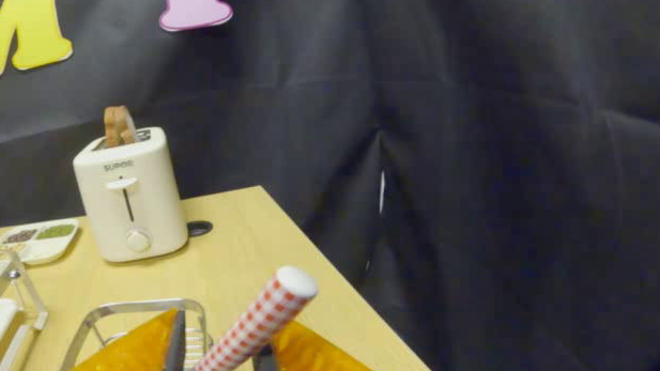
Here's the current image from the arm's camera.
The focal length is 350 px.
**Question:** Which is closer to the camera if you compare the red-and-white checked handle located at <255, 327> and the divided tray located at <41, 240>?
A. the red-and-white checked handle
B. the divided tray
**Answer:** A

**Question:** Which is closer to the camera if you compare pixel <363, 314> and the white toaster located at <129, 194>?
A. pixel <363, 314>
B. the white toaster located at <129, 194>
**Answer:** A

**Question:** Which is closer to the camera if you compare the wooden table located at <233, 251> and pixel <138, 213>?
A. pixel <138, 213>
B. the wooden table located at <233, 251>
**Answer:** A

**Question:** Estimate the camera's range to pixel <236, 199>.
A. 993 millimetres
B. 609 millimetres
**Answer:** B

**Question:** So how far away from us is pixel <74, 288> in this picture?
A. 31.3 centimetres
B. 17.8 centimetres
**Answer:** A

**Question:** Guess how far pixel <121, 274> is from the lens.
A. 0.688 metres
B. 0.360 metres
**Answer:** B

